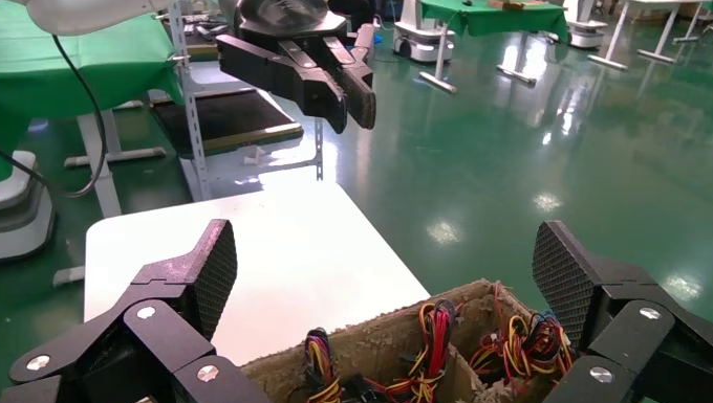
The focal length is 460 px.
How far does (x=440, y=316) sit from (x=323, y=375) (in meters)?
0.117

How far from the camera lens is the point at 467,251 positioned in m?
1.920

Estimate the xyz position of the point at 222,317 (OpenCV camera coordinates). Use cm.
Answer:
(-23.1, 20.1, 78.6)

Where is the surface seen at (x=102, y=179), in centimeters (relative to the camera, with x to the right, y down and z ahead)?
(-87.4, -7.5, 155.9)

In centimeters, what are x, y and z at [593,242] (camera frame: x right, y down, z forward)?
(104.4, 18.0, 200.5)

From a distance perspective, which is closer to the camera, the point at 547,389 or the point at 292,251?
the point at 547,389

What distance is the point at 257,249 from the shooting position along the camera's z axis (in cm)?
94.4

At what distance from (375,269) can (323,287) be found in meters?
0.112

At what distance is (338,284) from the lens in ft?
2.816

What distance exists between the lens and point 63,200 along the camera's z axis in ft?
7.092

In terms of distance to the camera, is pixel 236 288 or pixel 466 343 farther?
pixel 236 288

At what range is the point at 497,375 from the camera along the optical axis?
442 millimetres

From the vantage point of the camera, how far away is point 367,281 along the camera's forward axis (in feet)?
2.845

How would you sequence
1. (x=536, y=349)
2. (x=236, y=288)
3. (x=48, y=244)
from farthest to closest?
(x=48, y=244) → (x=236, y=288) → (x=536, y=349)

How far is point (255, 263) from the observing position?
0.906m

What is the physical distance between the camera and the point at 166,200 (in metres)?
2.170

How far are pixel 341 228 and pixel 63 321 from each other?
1.194 m

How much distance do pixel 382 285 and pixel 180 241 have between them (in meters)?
0.438

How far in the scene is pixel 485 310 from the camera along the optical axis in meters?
0.479

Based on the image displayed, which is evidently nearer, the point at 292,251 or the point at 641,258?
the point at 292,251

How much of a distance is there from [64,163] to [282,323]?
2.270m

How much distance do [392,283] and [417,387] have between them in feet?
1.449

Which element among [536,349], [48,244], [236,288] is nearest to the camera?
[536,349]
